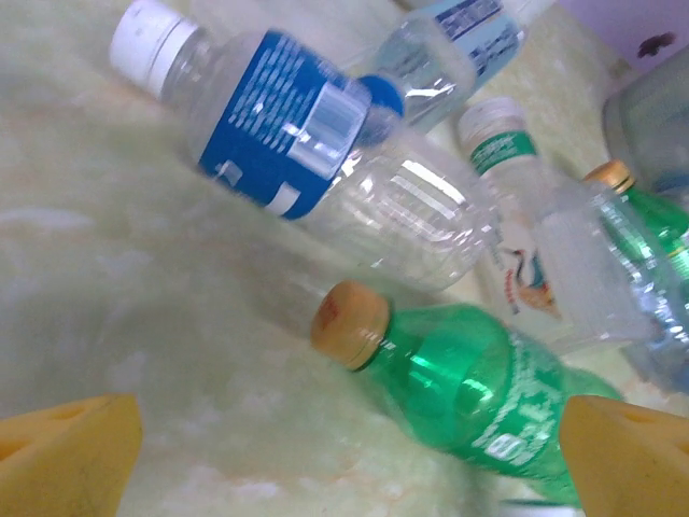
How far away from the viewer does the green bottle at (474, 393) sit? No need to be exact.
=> 149 millimetres.
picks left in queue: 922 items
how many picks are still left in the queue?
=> 922 items
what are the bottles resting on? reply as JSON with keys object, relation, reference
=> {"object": "bottles", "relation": "on", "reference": "pale marbled surface"}
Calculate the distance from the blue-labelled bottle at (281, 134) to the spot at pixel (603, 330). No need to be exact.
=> Around 169 millimetres, point to point.
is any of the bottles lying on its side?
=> Yes, bottles are lying on their sides.
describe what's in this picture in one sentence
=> Several clear and green plastic bottles lie jumbled on a pale marbled surface, with two yellow gripper fingers at the lower corners.
